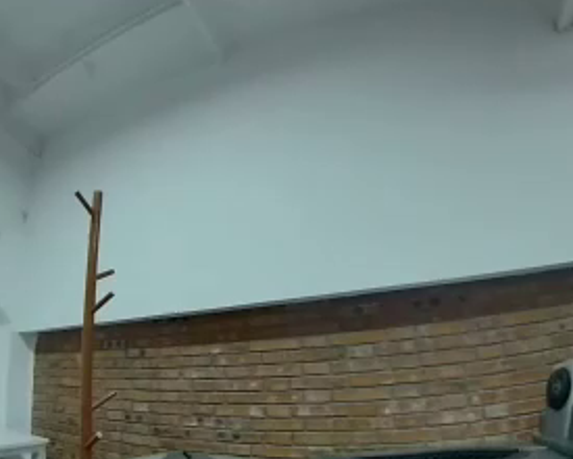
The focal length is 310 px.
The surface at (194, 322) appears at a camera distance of 1.46 meters.
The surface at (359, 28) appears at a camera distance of 1.91 meters.
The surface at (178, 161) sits 1.73 meters from the camera.
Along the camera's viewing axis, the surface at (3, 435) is 1.01 meters out.
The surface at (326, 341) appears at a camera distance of 1.33 meters.
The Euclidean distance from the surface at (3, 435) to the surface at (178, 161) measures 1.90 meters.
